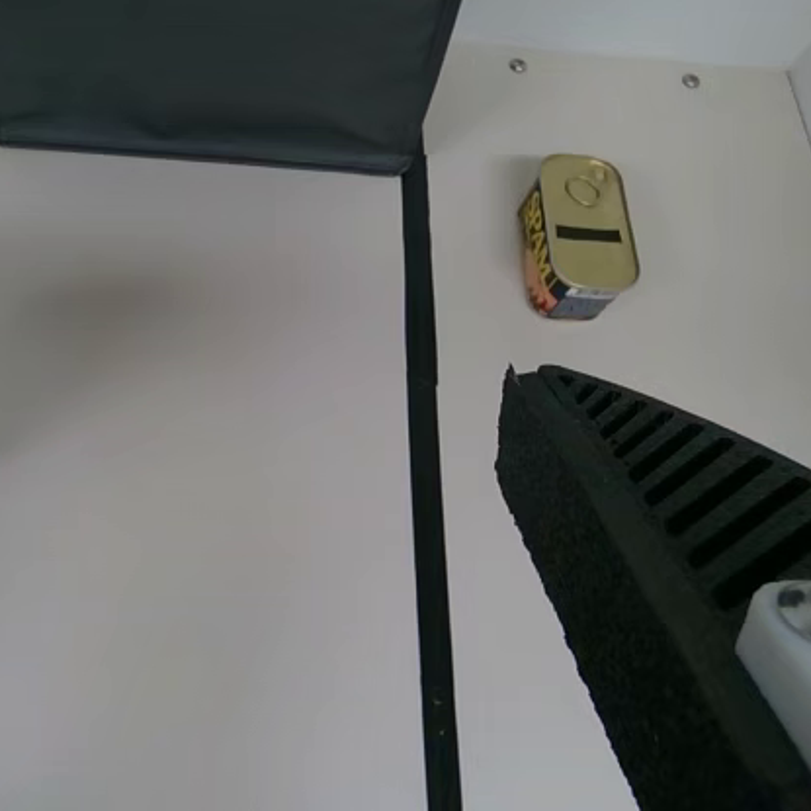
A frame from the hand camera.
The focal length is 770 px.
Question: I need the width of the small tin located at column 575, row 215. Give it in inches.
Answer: 2.5 in

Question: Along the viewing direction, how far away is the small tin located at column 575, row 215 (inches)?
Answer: 18.9 in

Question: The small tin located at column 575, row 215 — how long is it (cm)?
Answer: 10.7 cm

